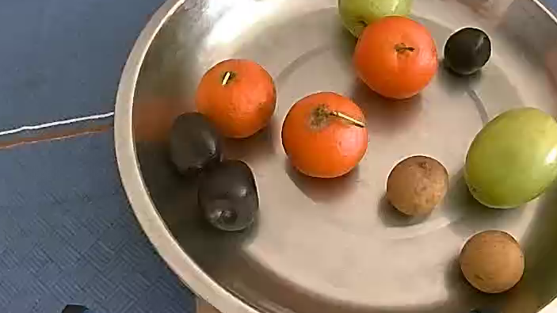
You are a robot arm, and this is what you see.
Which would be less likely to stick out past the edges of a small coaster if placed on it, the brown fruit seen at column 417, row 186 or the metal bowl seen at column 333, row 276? the brown fruit
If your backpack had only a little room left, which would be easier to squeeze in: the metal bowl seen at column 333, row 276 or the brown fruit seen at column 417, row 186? the brown fruit
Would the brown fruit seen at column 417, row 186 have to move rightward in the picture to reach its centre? no
